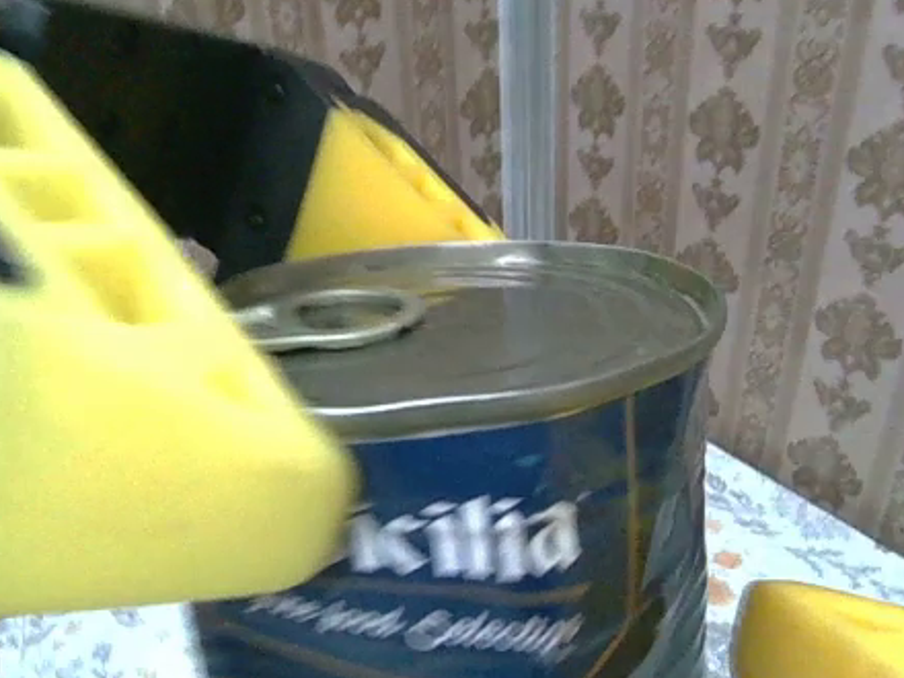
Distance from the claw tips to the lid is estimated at four centimetres.
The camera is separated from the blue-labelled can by eight centimetres.
